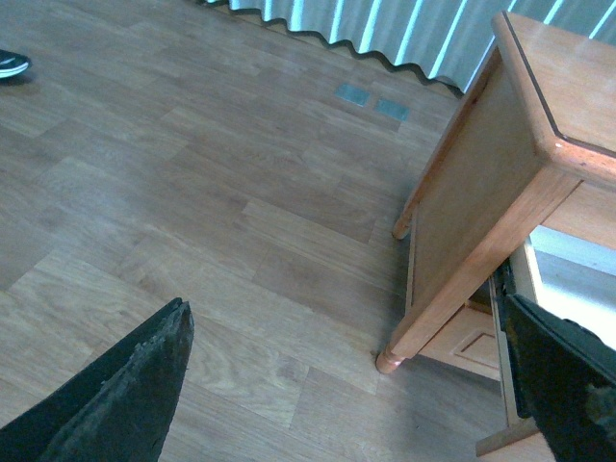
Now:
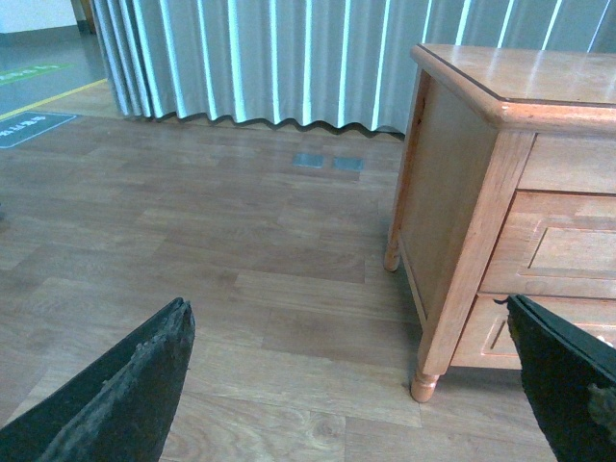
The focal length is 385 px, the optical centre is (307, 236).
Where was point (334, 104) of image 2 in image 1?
[398, 38]
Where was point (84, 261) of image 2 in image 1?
[104, 147]
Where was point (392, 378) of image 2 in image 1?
[363, 343]
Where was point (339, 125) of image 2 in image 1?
[396, 63]
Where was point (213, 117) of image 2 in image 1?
[266, 18]
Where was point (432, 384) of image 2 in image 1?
[397, 362]
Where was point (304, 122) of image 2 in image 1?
[360, 50]
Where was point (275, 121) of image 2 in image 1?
[331, 40]
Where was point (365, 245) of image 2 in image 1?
[381, 205]
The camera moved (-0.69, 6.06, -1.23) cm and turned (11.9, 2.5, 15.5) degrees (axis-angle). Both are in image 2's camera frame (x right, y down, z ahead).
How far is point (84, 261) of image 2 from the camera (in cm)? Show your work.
In image 1: (104, 147)
Lens distortion: small
Corrected for the turn = (104, 147) rotated by (-11.9, -2.5, -15.5) degrees = (79, 286)
Shift in y = 286 − 261 = 25 px
Pixels from centre = 286 − 236 = 50 px
Depth = (focal length × move down − pixels from centre × move ahead) ÷ shift = (385 × 6.06 − 50 × (-1.23)) ÷ 25 = (2333.1 − (-61.5)) ÷ 25 = 2394.6 ÷ 25 = 95.8 cm
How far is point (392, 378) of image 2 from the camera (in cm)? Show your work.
In image 1: (363, 343)
Lens distortion: small
Corrected for the turn = (363, 343) rotated by (-11.9, -2.5, -15.5) degrees = (390, 415)
Shift in y = 415 − 378 = 37 px
Pixels from centre = 415 − 236 = 179 px
Depth = (focal length × move down − pixels from centre × move ahead) ÷ shift = (385 × 6.06 − 179 × (-1.23)) ÷ 37 = (2333.1 − (-220.17)) ÷ 37 = 2553.27 ÷ 37 = 69.0 cm
